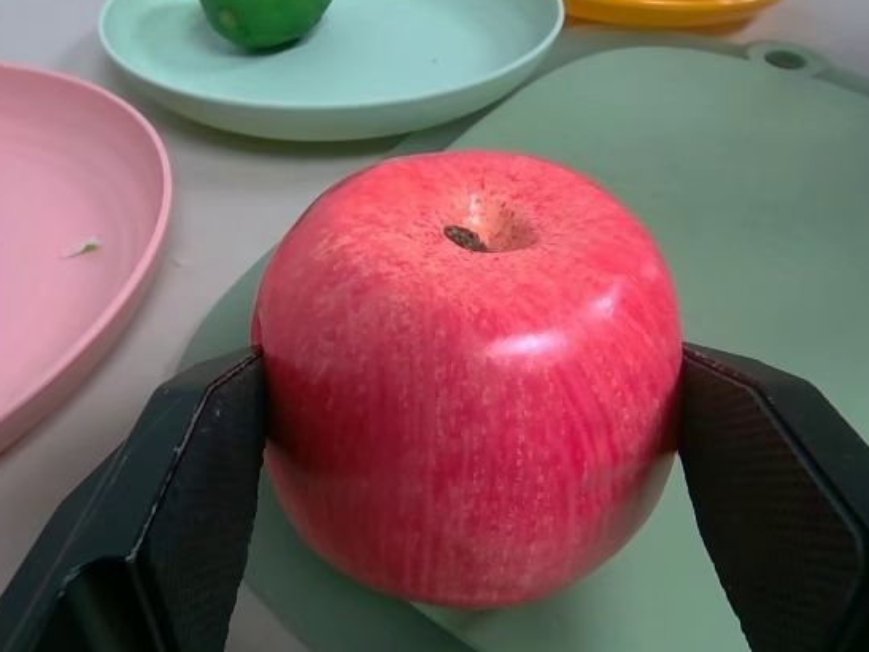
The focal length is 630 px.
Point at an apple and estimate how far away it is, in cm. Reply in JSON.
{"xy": [467, 331], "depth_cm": 8.1}
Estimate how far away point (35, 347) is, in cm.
15.8
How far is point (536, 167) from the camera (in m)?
0.11
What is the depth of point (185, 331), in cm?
17.0
